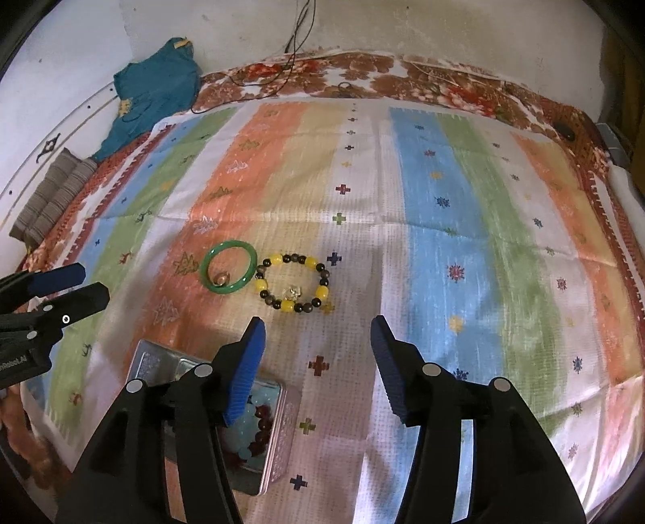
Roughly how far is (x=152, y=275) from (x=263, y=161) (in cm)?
25.6

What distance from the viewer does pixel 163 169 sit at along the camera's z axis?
1.401 ft

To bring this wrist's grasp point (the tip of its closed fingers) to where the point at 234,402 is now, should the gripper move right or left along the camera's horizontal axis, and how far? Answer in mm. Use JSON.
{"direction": "left", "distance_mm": 30}

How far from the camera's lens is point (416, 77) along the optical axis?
21.51 inches

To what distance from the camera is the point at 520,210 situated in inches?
11.71

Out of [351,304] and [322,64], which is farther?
[322,64]

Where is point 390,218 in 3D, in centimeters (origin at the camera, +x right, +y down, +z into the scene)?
(8.5, -5.6, 29.6)

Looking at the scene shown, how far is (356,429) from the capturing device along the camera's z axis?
17.0 cm

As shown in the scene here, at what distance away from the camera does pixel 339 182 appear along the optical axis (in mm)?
337

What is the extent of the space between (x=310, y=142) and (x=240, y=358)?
1.341 feet

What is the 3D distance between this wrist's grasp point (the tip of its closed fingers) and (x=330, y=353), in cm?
10.0

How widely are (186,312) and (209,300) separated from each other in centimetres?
3.3

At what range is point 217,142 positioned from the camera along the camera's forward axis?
44.5 cm

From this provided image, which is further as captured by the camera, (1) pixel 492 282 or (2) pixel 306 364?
(1) pixel 492 282

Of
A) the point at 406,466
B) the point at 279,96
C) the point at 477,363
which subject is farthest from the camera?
the point at 279,96

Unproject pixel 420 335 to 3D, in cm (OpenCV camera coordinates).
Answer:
(9.5, 6.9, 21.9)

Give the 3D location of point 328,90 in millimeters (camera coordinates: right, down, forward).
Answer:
(18, -475, 560)

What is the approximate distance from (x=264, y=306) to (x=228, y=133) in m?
0.41

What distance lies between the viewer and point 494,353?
0.20 m

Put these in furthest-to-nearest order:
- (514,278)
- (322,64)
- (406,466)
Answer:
(322,64) > (514,278) > (406,466)

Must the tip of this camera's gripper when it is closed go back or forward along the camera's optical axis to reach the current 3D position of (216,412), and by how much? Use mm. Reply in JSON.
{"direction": "back", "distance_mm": 67}

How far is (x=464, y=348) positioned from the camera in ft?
0.68

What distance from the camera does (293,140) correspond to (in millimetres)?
418

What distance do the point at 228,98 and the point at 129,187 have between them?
0.41 m

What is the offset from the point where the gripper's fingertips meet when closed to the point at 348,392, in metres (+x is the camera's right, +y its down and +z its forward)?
(0.022, 0.075, 0.065)

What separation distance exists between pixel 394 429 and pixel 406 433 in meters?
0.01

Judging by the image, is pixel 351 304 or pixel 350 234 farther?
pixel 350 234
